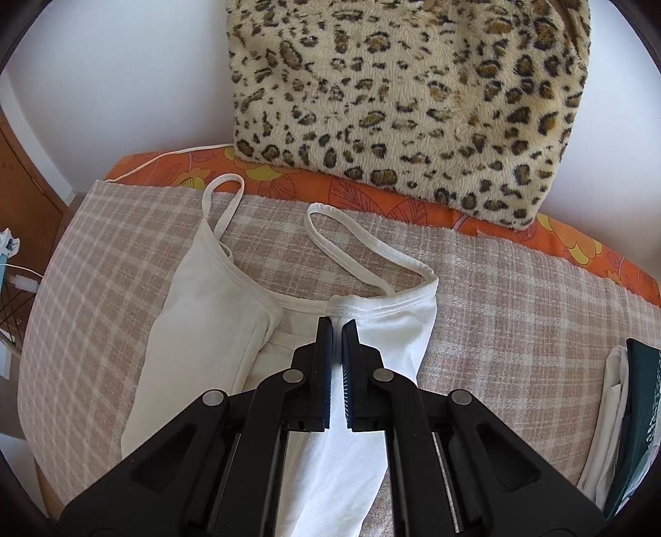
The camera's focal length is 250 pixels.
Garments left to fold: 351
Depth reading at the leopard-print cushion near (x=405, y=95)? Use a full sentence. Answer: The distance between the camera and the leopard-print cushion near (x=405, y=95) comes out to 19 centimeters.
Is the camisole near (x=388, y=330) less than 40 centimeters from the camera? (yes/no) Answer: Yes
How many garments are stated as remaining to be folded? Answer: 351 garments
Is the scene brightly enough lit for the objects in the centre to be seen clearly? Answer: Yes, it is adequately lit.
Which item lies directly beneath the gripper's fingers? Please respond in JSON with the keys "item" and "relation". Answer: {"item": "white garment with thin straps", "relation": "under the gripper's fingers"}
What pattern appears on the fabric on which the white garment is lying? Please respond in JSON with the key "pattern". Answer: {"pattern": "checked"}
